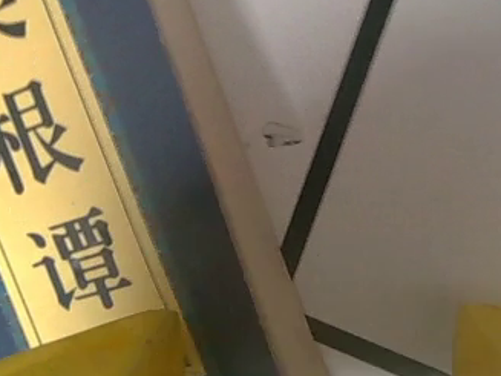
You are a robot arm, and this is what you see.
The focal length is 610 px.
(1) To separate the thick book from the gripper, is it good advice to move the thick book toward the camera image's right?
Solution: no
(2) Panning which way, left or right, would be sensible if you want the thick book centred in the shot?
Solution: left
